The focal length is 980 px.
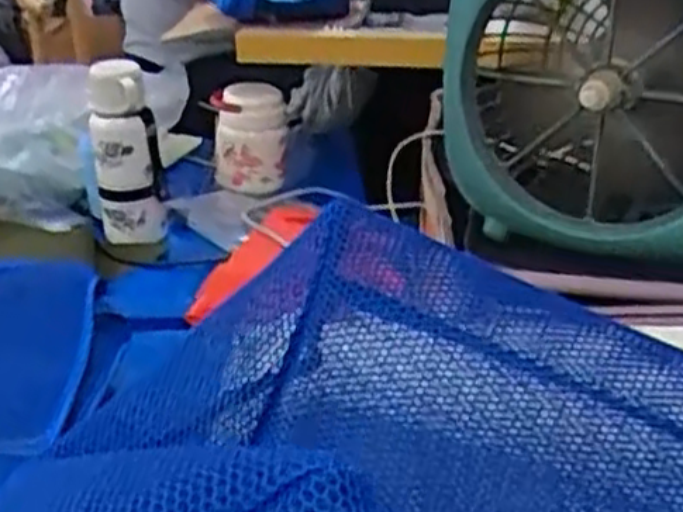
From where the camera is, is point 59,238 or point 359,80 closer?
point 59,238

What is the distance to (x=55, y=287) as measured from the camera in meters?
0.938

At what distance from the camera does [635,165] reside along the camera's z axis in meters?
0.667

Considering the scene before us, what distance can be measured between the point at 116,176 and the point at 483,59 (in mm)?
593

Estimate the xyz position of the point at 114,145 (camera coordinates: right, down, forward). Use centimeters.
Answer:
(-27.3, -13.3, 117.8)

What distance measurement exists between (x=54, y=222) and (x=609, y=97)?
829 mm

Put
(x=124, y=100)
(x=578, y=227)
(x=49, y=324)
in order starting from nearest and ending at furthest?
(x=578, y=227)
(x=49, y=324)
(x=124, y=100)

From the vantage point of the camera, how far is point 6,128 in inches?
53.56

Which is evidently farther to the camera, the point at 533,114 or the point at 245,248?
the point at 245,248

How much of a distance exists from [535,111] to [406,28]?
1.946 ft

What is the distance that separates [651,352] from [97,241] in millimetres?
925

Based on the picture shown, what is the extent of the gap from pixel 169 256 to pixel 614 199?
653 mm

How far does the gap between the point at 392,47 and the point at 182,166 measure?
0.403 metres

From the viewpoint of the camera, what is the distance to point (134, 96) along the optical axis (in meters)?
1.160

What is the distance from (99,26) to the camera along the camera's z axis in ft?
7.313

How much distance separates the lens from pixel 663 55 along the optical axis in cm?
66.9

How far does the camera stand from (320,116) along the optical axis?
5.655 feet

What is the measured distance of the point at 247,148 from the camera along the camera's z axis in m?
1.330

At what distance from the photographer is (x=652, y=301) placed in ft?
2.071

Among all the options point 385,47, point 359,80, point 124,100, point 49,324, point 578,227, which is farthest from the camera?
point 359,80

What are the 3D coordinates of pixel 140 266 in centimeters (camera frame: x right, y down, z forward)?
(-24.6, 1.3, 119.6)

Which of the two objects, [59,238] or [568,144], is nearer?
[568,144]

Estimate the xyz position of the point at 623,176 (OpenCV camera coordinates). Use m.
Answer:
(0.198, -0.056, 0.687)
